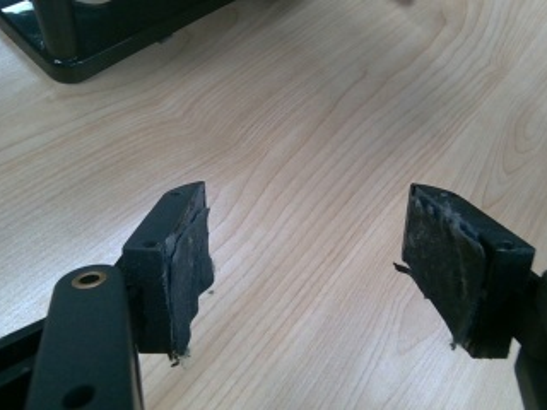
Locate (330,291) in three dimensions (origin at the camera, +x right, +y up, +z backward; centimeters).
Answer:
(3.1, -4.7, -20.1)

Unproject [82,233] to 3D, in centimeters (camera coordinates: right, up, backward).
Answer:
(-8.9, -1.3, -17.2)

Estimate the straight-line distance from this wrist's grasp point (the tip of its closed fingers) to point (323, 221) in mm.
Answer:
107

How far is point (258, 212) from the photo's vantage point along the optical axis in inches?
8.08

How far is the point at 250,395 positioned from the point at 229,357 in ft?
0.062

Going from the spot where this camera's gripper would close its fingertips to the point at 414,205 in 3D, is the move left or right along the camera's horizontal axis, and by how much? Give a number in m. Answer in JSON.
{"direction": "right", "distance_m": 0.029}

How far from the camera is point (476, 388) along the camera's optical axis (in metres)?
0.207

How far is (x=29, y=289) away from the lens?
0.515 feet

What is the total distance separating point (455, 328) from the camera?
3.26 inches

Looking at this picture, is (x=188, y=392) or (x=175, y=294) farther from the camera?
(x=188, y=392)

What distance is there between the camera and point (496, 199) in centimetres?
26.9

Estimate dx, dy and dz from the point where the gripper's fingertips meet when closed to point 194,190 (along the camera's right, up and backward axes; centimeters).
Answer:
(-3.0, 0.6, 1.5)

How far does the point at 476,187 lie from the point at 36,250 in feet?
0.899

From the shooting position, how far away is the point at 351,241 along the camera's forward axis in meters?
0.217

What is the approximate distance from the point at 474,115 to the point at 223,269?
0.789 feet

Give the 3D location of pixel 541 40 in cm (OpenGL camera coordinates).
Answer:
(27.4, 16.9, -37.9)

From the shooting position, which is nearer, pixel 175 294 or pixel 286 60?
pixel 175 294

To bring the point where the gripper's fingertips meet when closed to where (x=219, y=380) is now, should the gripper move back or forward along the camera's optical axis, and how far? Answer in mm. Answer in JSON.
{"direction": "forward", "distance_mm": 56}

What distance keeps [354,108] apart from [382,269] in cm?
11.3

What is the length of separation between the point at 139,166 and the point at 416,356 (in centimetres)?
18.1

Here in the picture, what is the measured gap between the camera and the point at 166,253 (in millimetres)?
73

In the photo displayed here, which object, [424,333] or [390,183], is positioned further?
[390,183]

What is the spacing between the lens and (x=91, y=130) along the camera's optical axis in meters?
0.192

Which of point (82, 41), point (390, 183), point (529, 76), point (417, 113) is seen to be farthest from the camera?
point (529, 76)

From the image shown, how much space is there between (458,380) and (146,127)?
223 millimetres

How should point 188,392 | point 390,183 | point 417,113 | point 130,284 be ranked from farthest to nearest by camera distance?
point 417,113
point 390,183
point 188,392
point 130,284

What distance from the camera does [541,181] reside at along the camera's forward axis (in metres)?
0.293
